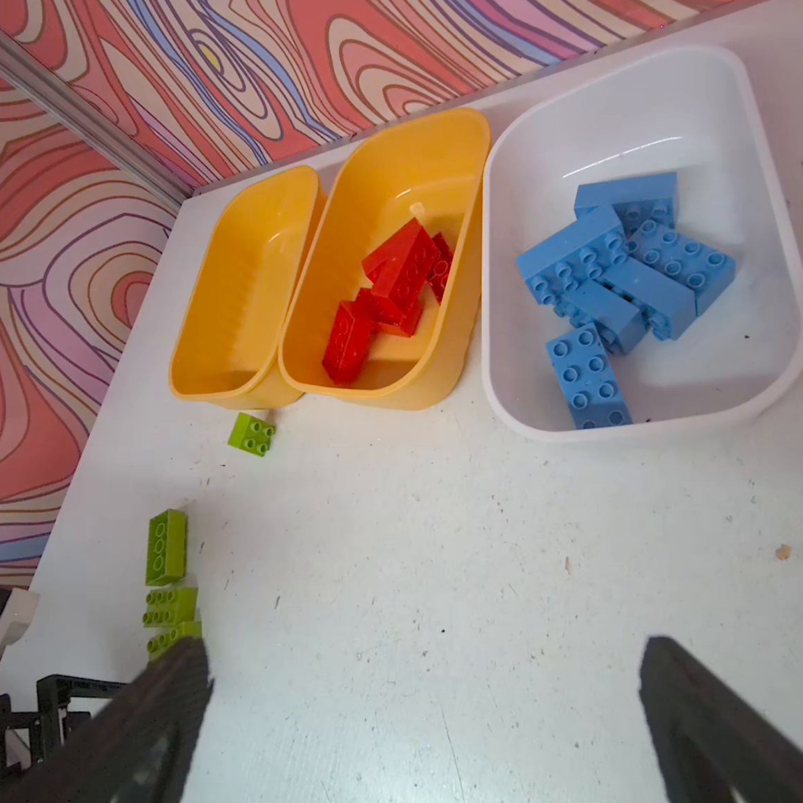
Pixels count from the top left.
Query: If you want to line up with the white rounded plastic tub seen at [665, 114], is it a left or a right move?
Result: Right, I think.
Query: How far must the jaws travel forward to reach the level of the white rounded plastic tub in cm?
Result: Roughly 32.0 cm ahead of the tips.
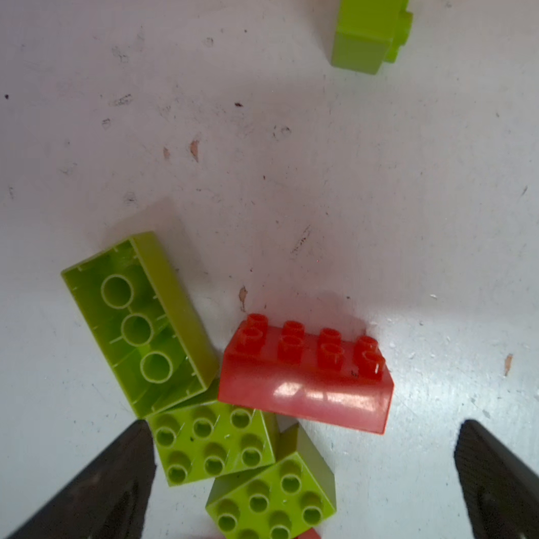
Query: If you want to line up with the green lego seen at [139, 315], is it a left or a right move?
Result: Left, I think.
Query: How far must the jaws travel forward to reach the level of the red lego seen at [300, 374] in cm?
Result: Roughly 3.2 cm ahead of the tips.
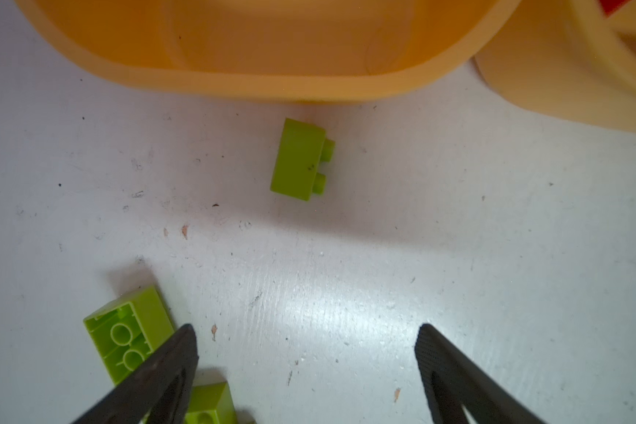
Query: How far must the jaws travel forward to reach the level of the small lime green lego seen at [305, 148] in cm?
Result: Roughly 4.7 cm ahead of the tips.
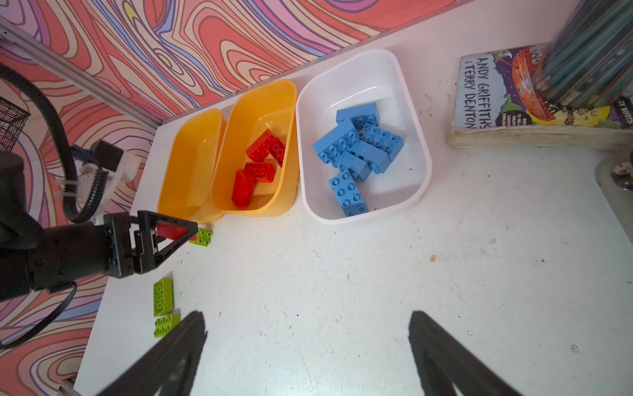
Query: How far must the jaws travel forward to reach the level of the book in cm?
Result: Roughly 20.9 cm ahead of the tips.
